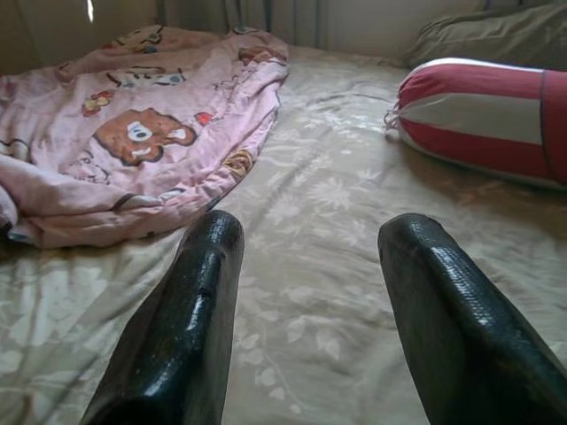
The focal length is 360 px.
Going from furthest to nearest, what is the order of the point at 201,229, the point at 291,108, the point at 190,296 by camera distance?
1. the point at 291,108
2. the point at 201,229
3. the point at 190,296

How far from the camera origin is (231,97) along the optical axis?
0.907 m

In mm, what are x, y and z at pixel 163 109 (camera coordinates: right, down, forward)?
(-284, -249, 860)

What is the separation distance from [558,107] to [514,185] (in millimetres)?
164

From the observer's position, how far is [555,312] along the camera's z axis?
18.80 inches

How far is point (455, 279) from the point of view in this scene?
2.62 inches

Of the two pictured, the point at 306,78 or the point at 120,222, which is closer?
the point at 120,222

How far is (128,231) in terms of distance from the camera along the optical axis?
0.530 m

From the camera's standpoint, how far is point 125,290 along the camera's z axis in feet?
1.537

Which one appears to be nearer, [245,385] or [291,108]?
[245,385]

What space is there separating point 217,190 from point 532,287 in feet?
1.698

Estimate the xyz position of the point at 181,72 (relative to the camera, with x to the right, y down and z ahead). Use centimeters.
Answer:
(-29.4, -41.3, 104.7)

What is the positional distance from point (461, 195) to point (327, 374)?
465 millimetres

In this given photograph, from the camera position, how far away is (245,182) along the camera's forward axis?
678mm

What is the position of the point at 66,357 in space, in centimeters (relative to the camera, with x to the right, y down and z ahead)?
(-23.6, 16.0, 39.2)

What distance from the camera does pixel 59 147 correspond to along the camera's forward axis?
0.689 m

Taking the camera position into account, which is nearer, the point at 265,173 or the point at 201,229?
the point at 201,229

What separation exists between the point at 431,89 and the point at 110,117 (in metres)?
0.702

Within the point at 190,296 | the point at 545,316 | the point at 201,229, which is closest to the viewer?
the point at 190,296

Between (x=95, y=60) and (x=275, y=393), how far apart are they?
1063mm

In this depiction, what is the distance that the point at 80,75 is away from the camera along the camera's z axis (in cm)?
95.8

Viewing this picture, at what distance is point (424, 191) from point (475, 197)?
0.097 meters

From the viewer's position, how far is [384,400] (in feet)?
1.245
